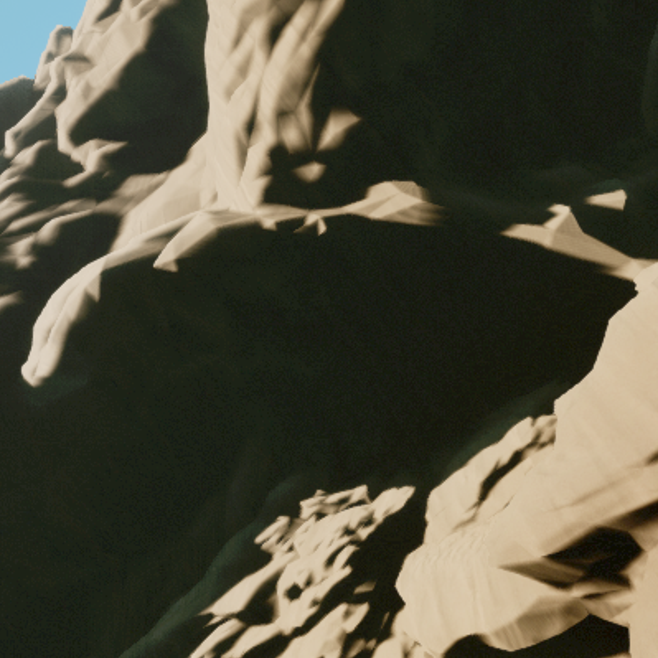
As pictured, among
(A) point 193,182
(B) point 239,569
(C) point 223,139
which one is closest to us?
(B) point 239,569

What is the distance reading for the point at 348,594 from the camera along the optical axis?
1374cm

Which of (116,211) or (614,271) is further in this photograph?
(116,211)

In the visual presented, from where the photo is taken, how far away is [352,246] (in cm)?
2004

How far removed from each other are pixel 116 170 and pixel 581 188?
102 feet

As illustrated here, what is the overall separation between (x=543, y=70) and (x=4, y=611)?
32519mm

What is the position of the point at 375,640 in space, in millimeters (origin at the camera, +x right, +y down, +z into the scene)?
(1152, 7493, 12474)

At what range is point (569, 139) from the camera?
2149 cm

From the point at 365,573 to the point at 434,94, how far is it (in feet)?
61.5

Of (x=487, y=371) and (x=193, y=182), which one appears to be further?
(x=193, y=182)

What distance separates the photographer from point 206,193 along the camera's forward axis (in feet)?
97.2

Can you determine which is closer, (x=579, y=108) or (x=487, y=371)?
(x=487, y=371)

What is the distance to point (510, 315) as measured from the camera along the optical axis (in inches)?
665

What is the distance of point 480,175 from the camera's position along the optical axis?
70.1ft

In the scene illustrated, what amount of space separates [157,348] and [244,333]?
360 cm

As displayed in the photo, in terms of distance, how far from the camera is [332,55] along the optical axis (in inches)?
867

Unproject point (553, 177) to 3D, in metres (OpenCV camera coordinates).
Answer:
(8.30, -5.58, 18.84)

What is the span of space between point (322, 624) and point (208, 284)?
12.4 meters

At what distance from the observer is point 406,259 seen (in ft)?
62.4

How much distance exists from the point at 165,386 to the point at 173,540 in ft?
20.0

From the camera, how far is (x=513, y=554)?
9296 mm

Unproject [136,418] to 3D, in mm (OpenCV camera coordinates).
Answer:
(-7833, 3692, 22520)

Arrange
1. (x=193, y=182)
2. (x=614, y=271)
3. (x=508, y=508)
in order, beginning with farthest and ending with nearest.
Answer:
1. (x=193, y=182)
2. (x=614, y=271)
3. (x=508, y=508)
